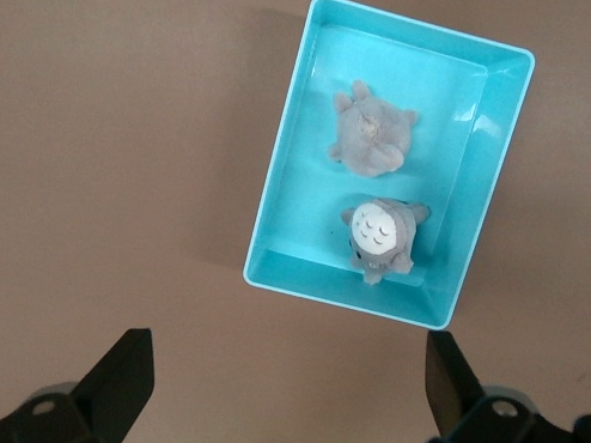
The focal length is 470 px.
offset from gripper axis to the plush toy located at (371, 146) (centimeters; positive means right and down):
(6.9, -7.1)
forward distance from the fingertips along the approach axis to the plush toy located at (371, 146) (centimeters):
36.3
